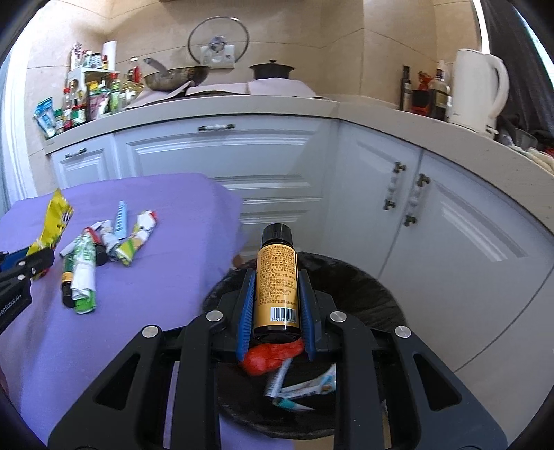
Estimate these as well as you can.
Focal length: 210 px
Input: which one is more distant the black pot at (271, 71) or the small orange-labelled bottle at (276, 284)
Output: The black pot
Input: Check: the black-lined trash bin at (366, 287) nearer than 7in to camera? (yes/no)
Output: No
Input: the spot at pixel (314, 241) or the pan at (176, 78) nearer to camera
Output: The pan at (176, 78)
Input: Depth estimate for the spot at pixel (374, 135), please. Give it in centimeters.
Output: About 50.2cm
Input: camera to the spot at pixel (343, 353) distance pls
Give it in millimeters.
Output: About 59mm
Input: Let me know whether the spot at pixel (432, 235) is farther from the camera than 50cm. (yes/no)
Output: No
